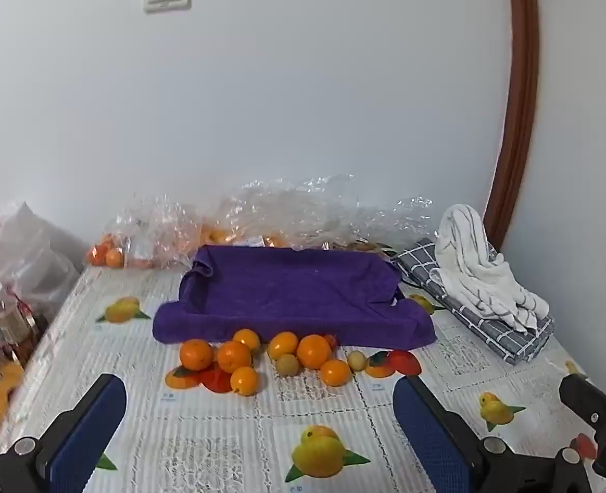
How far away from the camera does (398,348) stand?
41.9cm

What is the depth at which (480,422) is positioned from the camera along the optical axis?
12.06 inches

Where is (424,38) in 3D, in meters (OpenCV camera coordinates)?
(0.275, -0.454, 0.554)

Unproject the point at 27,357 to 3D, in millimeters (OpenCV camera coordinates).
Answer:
(-529, 200, 422)

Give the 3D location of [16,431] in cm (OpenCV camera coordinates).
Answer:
(-30.7, 19.2, 19.6)

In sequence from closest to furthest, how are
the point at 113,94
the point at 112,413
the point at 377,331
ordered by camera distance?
1. the point at 112,413
2. the point at 377,331
3. the point at 113,94

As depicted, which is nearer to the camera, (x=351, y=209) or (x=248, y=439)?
(x=248, y=439)

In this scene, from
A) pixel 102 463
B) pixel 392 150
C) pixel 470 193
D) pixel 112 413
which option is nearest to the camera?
pixel 112 413

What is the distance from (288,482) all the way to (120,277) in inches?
17.08

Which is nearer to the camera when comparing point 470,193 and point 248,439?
point 248,439

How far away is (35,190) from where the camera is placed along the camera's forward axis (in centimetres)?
53.3

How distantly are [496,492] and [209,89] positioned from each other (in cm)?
64.5

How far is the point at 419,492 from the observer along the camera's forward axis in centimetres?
22.7

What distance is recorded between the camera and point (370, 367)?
38.5 cm

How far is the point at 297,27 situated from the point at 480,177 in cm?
56.0

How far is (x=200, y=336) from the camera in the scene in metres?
0.38

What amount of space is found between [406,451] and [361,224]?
40.9 centimetres

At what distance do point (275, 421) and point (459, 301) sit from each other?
0.37m

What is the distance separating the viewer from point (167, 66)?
19.73 inches

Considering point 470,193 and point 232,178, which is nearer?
point 232,178

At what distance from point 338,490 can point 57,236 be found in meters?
0.75

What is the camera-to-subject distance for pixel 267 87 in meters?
0.56

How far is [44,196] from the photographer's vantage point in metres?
0.55
